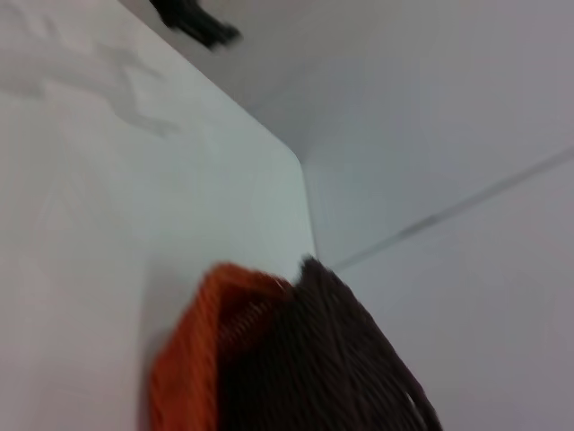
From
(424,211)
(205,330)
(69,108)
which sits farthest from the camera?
(424,211)

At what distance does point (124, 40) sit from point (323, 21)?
378mm

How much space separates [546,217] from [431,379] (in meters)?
0.191

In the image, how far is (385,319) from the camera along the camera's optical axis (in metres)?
0.586

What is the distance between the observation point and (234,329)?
378 millimetres

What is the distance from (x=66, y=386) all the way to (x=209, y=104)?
15.55 inches

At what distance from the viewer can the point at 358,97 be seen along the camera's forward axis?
749 mm

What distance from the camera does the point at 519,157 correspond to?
56.9 cm

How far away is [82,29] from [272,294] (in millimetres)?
323

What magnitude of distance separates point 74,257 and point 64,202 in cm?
4.4

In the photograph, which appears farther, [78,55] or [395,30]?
[395,30]

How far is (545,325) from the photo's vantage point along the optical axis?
48.3 cm

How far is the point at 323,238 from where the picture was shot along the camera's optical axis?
69.4cm

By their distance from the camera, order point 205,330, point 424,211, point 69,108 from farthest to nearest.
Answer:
point 424,211 > point 69,108 > point 205,330

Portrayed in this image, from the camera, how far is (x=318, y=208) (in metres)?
0.718

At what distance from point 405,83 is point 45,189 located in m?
0.476

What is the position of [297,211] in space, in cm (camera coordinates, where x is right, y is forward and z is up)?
(0.5, 70.2, 0.7)

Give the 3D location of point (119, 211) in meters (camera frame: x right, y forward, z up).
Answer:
(-0.138, 0.435, 0.004)

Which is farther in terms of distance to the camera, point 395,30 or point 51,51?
point 395,30

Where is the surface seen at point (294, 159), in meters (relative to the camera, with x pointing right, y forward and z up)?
(0.002, 0.772, 0.082)

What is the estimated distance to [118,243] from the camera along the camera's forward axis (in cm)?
41.7

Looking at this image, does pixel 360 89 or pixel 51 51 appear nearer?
pixel 51 51

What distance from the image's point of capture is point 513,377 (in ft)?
1.579
